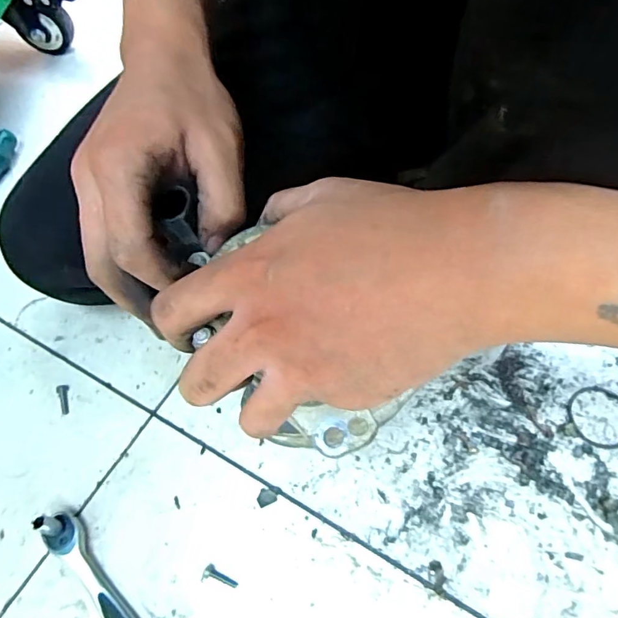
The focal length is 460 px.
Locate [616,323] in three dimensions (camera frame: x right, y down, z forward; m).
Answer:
(0.095, 0.004, 0.134)

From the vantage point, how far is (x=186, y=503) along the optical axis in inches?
15.69

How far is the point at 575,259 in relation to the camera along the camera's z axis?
13.1 centimetres

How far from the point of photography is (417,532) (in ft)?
1.22

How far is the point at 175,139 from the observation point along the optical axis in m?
0.22

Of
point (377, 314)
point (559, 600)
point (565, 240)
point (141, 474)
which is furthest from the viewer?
point (141, 474)

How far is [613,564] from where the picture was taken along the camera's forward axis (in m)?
0.34

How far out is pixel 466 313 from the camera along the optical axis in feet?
0.48

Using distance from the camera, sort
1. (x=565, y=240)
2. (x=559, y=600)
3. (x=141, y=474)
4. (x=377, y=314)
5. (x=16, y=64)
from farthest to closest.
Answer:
(x=16, y=64) > (x=141, y=474) > (x=559, y=600) > (x=377, y=314) > (x=565, y=240)

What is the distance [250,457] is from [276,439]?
0.119 ft

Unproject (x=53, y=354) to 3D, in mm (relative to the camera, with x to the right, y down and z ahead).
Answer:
(-254, 46, 476)

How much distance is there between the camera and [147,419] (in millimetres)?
438

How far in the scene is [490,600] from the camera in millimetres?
342

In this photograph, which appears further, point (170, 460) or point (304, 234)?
point (170, 460)

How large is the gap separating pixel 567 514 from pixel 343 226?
1.145ft

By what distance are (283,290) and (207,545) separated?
0.30 metres

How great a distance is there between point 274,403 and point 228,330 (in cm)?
3.4

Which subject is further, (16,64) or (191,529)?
(16,64)

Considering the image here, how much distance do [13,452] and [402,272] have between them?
43.6 cm

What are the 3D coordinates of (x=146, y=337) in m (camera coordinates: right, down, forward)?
(-0.163, 0.029, 0.476)

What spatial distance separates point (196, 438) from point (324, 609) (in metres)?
0.18

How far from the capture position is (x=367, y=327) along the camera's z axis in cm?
15.8

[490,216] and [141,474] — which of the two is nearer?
[490,216]
